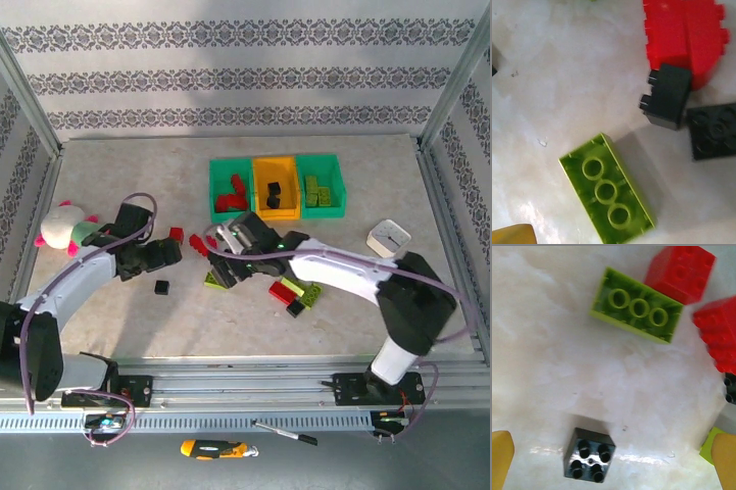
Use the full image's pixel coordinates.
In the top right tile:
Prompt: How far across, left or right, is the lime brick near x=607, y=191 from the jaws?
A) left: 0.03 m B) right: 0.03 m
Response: A) left: 0.03 m

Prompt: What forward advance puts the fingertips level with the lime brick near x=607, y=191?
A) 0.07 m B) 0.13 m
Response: A) 0.07 m

